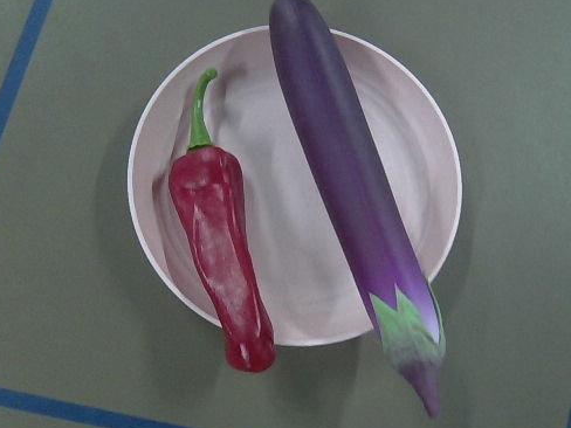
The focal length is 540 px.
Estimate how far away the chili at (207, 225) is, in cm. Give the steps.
Real size ≈ 3.5 cm
Edges: (184, 230), (244, 218)
Size in the image = √((244 - 184)² + (230 - 218)²) = 61 px
Distance = focal length × real size / size in the image = 540 × 3.5 / 61 = 31.0 cm
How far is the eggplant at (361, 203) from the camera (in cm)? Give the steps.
Real size ≈ 3.7 cm
Edges: (328, 216), (392, 192)
Size in the image = √((392 - 328)² + (216 - 192)²) = 68 px
Distance = focal length × real size / size in the image = 540 × 3.7 / 68 = 29.4 cm
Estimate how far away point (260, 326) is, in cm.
29.2
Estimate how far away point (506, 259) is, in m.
0.367
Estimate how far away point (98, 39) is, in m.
0.344
